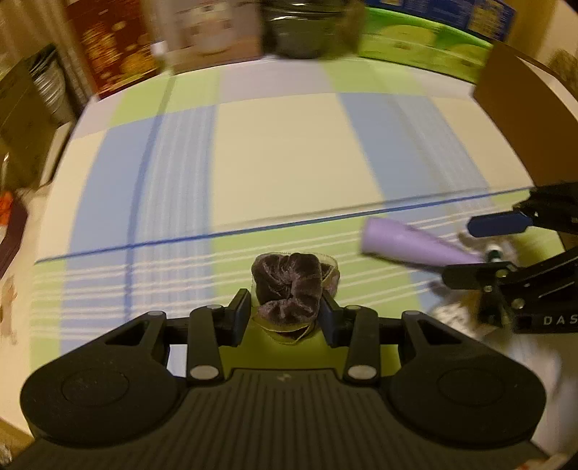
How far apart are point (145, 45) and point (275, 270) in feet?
1.19

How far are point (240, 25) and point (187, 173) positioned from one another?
23.3 centimetres

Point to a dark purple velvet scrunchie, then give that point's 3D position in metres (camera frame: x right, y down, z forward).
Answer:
(287,285), at (0.002, 0.029, 0.140)

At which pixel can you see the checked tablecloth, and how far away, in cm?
(289, 152), 24.9 cm

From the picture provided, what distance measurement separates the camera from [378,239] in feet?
0.59

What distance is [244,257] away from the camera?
0.20 metres

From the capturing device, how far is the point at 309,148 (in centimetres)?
25.2

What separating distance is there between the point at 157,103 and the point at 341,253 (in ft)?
0.95

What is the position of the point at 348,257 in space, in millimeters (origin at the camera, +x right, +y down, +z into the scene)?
(48, 20, 200)

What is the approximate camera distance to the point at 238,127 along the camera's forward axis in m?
0.27

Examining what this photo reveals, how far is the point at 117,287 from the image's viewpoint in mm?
182

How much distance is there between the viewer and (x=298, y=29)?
0.29m

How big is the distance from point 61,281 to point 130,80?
0.986ft

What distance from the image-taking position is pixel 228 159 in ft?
0.80

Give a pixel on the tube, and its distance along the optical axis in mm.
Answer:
[408, 246], 175 mm

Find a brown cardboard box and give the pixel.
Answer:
(520, 119)

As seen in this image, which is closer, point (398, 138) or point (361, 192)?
point (361, 192)

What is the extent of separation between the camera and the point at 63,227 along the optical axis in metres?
0.20

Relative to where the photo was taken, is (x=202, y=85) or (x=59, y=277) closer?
(x=59, y=277)

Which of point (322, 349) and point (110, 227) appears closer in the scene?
point (322, 349)

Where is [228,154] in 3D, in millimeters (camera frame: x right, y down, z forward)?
(-53, -73, 247)
